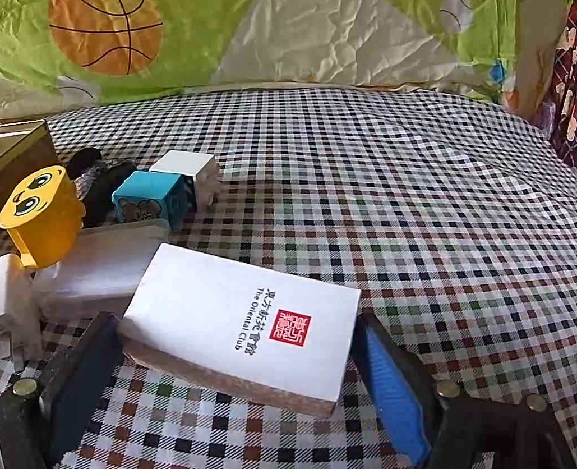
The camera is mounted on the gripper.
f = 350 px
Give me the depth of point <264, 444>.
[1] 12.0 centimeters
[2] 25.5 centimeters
1
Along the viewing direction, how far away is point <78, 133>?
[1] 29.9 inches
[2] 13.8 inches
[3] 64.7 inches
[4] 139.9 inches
2
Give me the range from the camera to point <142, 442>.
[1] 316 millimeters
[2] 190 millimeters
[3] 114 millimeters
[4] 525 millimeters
3
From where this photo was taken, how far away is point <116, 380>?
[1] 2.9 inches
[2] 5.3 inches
2
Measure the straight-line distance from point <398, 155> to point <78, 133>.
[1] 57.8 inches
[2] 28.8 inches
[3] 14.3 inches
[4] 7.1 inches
3
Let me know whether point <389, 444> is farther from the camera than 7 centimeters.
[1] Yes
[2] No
1
